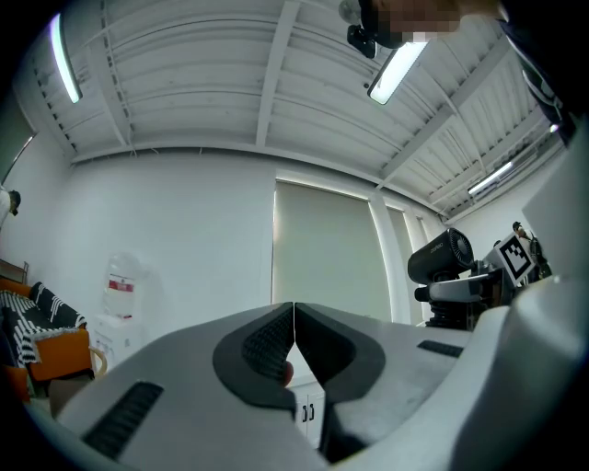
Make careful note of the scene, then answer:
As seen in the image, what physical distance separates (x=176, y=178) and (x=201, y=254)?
99.5cm

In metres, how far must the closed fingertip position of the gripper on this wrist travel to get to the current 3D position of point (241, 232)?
1.250

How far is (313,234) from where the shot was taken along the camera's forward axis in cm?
168.5

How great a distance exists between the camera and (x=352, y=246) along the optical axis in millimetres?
1811

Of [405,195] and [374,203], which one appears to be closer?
[374,203]

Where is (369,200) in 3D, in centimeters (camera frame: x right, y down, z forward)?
(133.6, -65.6, 229.0)

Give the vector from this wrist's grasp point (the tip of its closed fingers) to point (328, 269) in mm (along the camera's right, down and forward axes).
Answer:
(373, 340, 1459)

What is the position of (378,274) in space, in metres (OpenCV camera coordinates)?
(1.196, 0.551, 1.784)

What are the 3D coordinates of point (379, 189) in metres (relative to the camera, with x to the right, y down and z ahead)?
(1.561, -0.879, 2.272)

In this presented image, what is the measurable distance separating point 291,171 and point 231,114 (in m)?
1.035

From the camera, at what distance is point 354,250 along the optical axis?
179.7 centimetres

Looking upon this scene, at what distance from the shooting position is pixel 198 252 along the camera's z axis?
1.057m

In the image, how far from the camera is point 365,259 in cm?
180.5

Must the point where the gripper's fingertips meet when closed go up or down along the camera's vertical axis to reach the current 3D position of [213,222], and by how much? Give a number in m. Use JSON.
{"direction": "up", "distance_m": 0.188}

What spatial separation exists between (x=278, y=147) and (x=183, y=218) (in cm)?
136.5

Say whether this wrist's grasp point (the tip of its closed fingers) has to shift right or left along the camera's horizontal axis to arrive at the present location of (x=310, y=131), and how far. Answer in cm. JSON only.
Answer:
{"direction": "right", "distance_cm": 18.7}

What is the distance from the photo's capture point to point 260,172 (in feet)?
5.240

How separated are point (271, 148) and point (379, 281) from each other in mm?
2295

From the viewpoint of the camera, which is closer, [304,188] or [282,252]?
[282,252]

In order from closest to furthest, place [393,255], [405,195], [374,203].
[393,255]
[374,203]
[405,195]

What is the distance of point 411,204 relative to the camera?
258.2cm

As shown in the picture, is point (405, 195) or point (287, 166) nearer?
point (287, 166)

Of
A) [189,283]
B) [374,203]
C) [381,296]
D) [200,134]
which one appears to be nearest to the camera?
[189,283]

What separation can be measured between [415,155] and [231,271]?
2.852 meters

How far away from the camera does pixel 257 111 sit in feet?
4.097

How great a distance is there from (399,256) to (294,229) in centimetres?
169.0

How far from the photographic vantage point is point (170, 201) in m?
1.127
